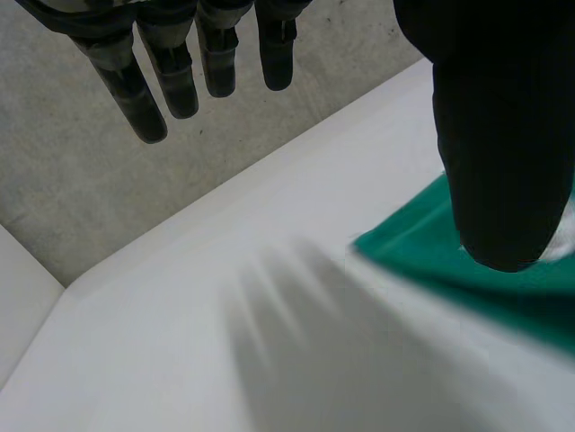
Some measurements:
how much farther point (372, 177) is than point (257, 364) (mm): 150
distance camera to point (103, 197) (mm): 616
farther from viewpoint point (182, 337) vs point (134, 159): point (134, 159)
